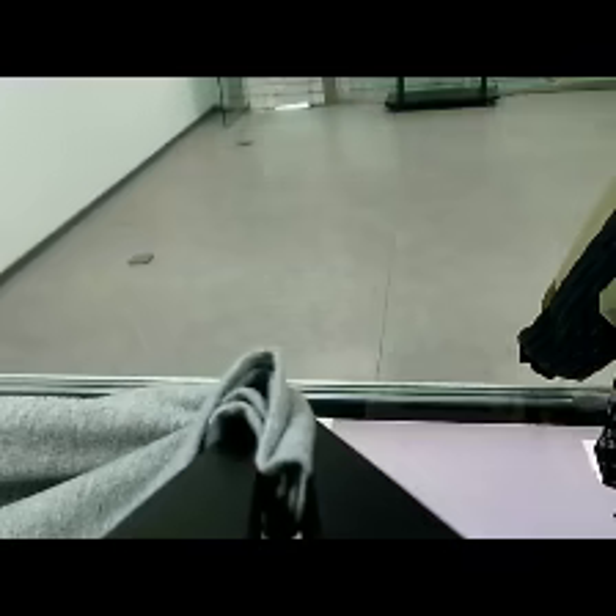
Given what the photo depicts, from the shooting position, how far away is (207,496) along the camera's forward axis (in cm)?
13.5

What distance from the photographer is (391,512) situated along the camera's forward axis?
0.420 ft

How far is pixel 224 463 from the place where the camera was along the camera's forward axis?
15.5 centimetres

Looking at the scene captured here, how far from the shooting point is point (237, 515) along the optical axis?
13.6 centimetres

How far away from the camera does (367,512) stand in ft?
0.442

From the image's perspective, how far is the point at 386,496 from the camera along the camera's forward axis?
0.135 m

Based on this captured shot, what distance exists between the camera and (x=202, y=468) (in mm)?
148
